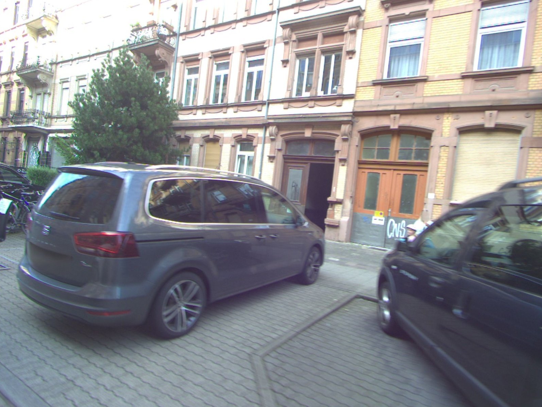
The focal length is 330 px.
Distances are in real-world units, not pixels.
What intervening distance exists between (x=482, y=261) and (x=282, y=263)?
2736 mm

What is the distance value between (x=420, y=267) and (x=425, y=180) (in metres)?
8.41

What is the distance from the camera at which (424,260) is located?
3.27 meters

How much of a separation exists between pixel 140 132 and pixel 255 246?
11.6 metres

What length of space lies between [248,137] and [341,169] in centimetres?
464

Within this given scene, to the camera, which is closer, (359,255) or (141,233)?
(141,233)

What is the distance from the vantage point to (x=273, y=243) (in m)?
4.55

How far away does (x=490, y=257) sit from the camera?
2.41 meters

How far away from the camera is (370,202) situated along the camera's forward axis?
1166 centimetres

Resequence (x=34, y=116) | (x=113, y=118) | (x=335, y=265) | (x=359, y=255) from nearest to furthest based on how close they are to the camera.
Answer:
(x=335, y=265)
(x=359, y=255)
(x=113, y=118)
(x=34, y=116)

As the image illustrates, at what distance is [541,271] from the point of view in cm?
170

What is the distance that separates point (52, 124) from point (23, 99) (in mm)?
6292

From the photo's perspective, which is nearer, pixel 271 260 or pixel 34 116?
pixel 271 260

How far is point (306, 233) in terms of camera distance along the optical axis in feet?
17.7

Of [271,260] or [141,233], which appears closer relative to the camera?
[141,233]

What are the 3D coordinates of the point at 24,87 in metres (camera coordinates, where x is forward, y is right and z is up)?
(25.39, -17.96, 8.14)

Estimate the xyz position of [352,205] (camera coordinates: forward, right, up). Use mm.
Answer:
(11734, 2882, -71)

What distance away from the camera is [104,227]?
9.33 feet

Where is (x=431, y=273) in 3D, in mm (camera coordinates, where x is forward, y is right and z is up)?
(3008, 1476, -624)

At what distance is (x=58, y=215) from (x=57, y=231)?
15cm

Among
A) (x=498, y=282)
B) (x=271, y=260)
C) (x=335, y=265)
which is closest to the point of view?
(x=498, y=282)

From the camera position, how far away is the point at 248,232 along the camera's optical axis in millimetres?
4101

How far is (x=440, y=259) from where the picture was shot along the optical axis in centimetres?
329
